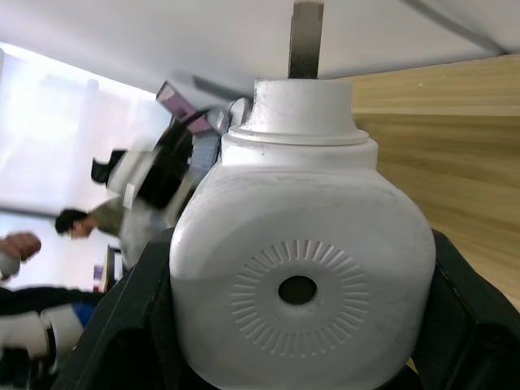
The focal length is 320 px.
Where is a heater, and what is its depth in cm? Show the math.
Pixel: (301, 276)
Opposite edges: (173, 234), (431, 234)
Apparent size = 431 − 173 = 258 px
Real size ≈ 5.5 cm
Depth = focal length × real size ÷ apparent size = 320 × 5.5 ÷ 258 = 6.8 cm
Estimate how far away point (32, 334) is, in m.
0.329
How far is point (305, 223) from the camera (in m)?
0.063
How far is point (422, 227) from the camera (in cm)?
6.5
